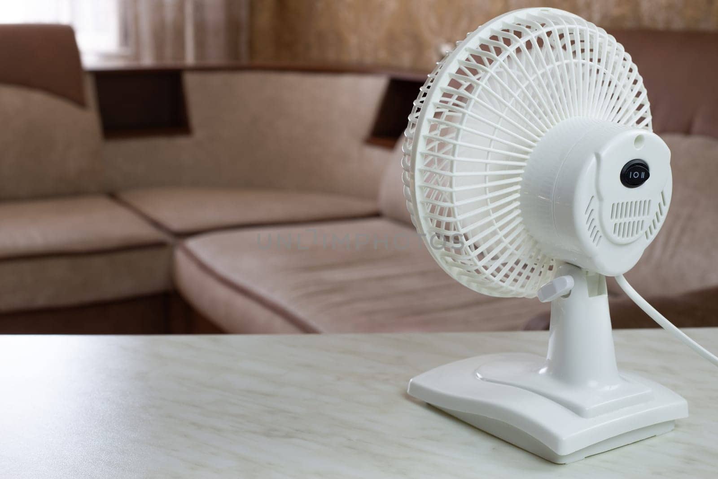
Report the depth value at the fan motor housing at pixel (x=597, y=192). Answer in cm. ~77.6 cm
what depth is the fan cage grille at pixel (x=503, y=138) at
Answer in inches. ~31.9 in
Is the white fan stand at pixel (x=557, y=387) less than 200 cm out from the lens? Yes
